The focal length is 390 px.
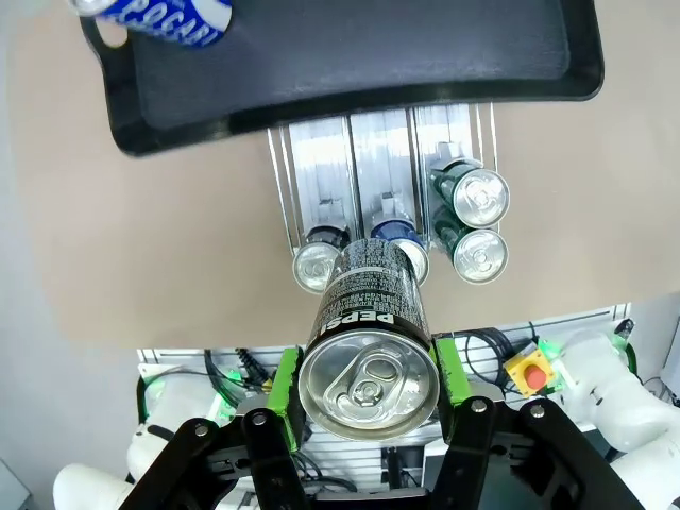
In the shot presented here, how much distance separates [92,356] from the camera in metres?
1.662

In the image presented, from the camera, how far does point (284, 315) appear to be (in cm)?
52.1

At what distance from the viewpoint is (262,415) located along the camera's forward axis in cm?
10.8

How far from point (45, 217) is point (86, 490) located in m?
0.432

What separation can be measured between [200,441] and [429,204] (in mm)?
401

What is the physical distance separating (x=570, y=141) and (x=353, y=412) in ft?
1.517

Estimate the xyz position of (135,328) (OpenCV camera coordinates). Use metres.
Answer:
(-0.323, 0.111, 0.551)

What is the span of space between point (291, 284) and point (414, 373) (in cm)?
38.8

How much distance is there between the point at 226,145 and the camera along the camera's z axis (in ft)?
1.477

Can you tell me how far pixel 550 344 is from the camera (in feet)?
2.186

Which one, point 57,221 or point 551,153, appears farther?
point 57,221

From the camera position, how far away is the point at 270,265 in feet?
1.634

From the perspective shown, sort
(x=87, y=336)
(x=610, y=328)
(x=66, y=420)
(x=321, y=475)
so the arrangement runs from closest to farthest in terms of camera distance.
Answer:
(x=87, y=336) < (x=610, y=328) < (x=321, y=475) < (x=66, y=420)

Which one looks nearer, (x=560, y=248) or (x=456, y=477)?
(x=456, y=477)

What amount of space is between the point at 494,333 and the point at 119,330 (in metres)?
0.658

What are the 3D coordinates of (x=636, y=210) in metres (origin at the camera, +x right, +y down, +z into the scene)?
(0.435, -0.070, 0.439)

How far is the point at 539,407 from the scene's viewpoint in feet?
0.326

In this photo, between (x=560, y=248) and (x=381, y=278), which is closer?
(x=381, y=278)

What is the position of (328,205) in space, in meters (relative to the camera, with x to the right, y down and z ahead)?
(-0.011, -0.063, 0.453)

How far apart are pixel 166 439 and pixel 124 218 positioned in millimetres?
372

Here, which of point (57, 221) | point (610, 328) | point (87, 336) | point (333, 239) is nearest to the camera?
point (333, 239)

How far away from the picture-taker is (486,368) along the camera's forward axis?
2.282ft

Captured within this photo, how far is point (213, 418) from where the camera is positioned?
2.210 feet
